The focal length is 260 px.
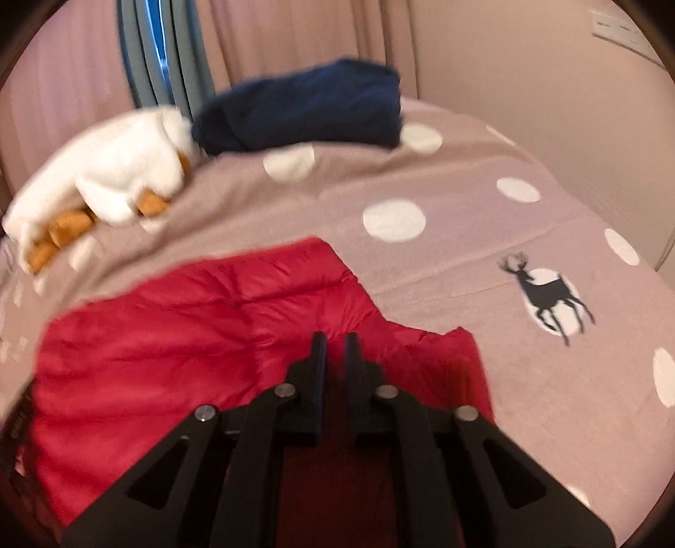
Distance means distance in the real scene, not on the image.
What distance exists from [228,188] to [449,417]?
324mm

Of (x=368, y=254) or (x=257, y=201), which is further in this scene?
(x=257, y=201)

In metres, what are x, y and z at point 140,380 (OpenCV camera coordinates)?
(-0.118, 0.062, 0.112)

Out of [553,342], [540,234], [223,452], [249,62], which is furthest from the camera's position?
[249,62]

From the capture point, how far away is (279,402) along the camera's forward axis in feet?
0.227

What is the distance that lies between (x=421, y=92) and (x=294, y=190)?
113.8cm

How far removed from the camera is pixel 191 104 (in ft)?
2.425

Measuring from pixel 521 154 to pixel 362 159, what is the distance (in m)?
0.309

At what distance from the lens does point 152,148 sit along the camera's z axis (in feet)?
0.869

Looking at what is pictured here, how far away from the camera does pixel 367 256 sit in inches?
9.04

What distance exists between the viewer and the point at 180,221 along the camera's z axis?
0.281 meters

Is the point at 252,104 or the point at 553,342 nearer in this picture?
the point at 553,342

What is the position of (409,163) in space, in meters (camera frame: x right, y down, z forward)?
(0.097, -0.154, 0.321)

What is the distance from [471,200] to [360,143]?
6.31 inches

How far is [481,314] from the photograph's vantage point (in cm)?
17.0

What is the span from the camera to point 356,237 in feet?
0.822

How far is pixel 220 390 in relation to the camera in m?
0.112
